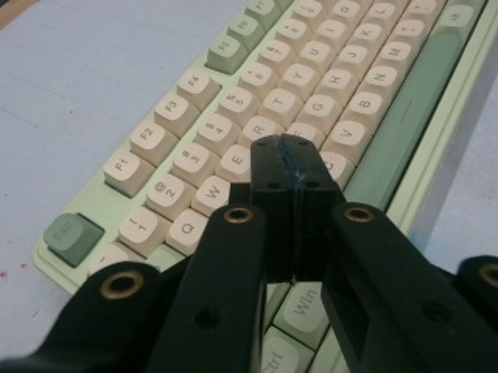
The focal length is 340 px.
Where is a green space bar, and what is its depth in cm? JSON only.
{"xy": [377, 176], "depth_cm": 13.8}
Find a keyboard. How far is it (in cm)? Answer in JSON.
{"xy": [347, 73], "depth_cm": 16.7}
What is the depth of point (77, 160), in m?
0.218
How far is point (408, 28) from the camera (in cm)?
17.5
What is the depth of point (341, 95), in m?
0.163
